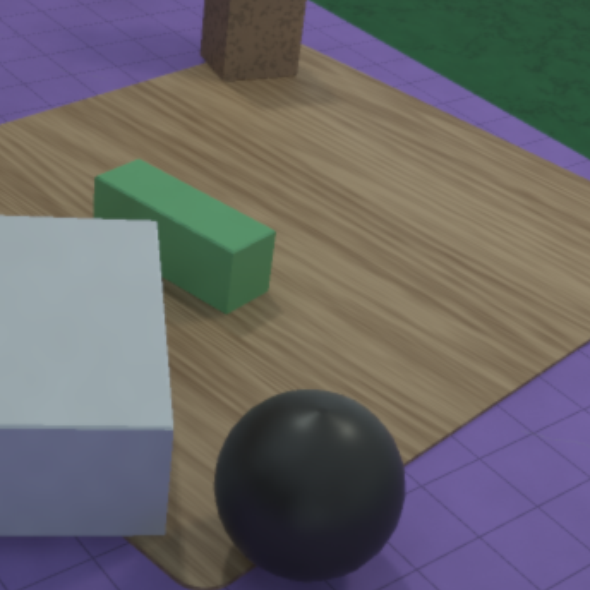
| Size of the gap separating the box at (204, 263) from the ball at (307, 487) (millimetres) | 99 millimetres |
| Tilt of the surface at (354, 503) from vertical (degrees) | 29° |
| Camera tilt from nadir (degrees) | 57° |
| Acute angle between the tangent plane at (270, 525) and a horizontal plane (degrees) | 78° |
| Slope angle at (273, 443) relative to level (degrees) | 36° |
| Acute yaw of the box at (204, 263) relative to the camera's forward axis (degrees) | 55° |
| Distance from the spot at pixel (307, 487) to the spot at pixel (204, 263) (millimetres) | 161 millimetres |
